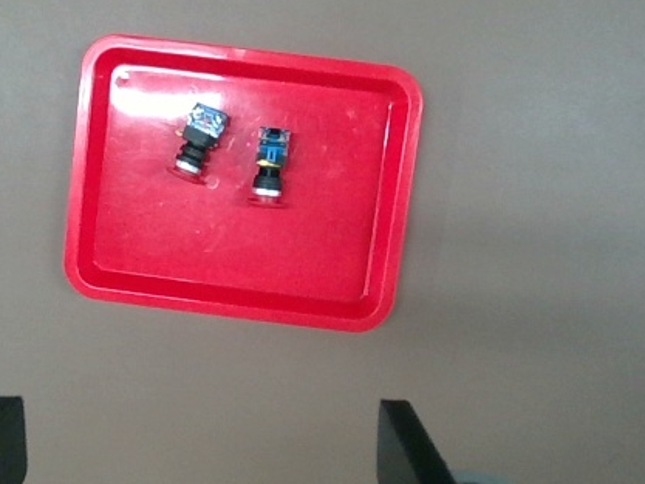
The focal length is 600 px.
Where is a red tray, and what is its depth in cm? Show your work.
Location: (153, 240)
Edge pixels: (73, 162), (407, 203)
Size in pixels = sqrt((407 - 73)^2 + (203 - 162)^2) = 337 px
Actual size: about 33.2 cm
Distance = focal length * actual size / size in pixels = 600 * 33.2 / 337 = 59.1 cm
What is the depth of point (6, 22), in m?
0.608
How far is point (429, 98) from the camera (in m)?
0.604
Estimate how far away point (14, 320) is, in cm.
64.1
